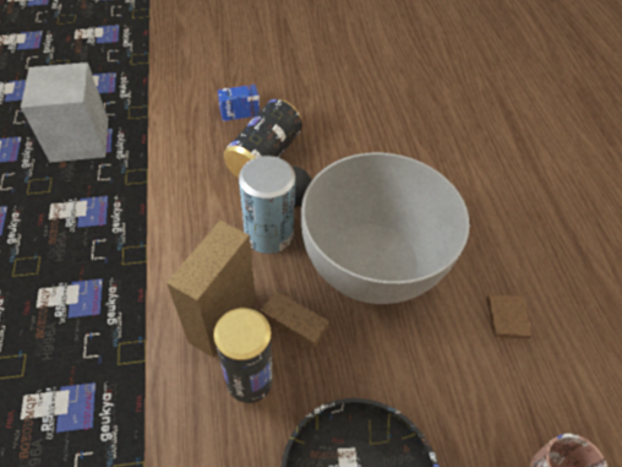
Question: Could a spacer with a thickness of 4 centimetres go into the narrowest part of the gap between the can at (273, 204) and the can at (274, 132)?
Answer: yep

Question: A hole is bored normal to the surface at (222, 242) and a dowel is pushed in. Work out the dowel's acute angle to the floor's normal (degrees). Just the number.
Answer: 0

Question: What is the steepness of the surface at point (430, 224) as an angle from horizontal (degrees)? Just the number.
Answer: 64

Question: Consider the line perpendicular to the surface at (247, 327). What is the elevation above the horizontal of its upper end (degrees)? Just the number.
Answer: 90

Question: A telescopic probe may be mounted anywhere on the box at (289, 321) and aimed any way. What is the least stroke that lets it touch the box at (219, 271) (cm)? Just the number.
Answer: 2

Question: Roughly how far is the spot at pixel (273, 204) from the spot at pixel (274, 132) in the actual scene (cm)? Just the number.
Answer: 18

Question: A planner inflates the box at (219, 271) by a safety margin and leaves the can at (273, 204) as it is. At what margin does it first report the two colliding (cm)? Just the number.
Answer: 6

